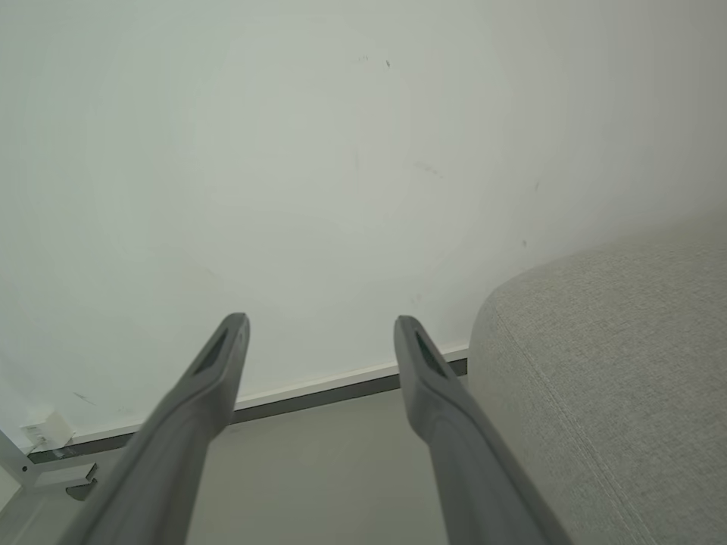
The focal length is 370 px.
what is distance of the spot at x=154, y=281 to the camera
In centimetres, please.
Looks like 68.9 centimetres.
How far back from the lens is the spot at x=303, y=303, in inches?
Around 28.1 inches.
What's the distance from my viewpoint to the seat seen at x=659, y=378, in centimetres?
Depth: 25.3 centimetres.
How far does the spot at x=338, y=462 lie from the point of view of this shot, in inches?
Looks like 26.3 inches.
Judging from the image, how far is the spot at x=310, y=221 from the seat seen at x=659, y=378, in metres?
About 0.516 metres, straight-line.
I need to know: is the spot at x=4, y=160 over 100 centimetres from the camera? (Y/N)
N
